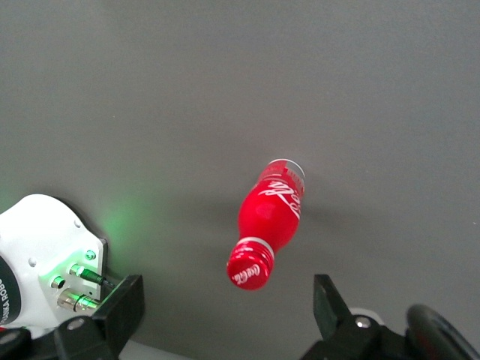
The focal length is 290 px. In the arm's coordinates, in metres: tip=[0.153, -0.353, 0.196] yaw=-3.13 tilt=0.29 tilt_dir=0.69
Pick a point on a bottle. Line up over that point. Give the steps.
Bottle: at (268, 215)
Going straight down, the gripper lands at: (234, 259)
Error right in the image ≈ 0.013 m
Error up in the image ≈ 0.008 m
Image right, in the arm's axes = (cos(yaw), sin(yaw)) = (cos(-3.13), sin(-3.13)) = (-1.000, -0.012)
Image up, in the arm's axes = (-sin(yaw), cos(yaw)) = (0.012, -1.000)
Move = error right * image right + error up * image up = 0.013 * (-1.000, -0.012) + 0.008 * (0.012, -1.000) = (-0.013, -0.008) m
New position = tip + move = (0.153, -0.353) + (-0.013, -0.008) = (0.140, -0.361) m
Length of the move = sqrt((-0.013)^2 + (-0.008)^2) = 0.015 m
Lined up already (within 0.02 m)? 0.015 < 0.02, so yes
